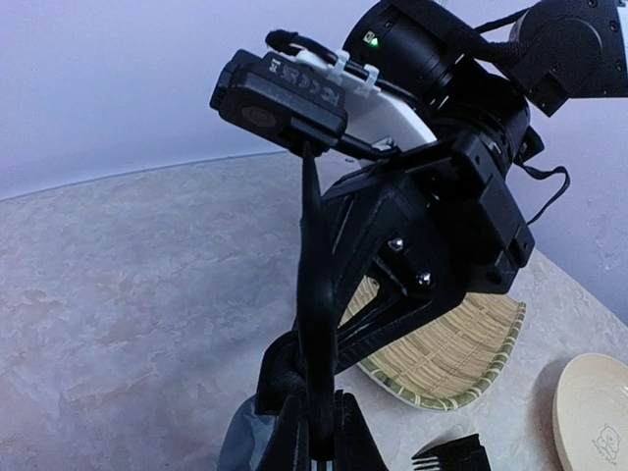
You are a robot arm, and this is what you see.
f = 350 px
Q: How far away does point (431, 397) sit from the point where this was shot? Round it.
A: 9 inches from the camera.
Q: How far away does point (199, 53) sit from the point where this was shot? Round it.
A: 17 inches from the camera.
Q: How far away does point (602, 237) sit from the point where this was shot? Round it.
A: 18 inches from the camera.
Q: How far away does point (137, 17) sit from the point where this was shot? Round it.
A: 14 inches from the camera.
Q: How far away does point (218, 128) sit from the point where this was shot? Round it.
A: 21 inches from the camera.
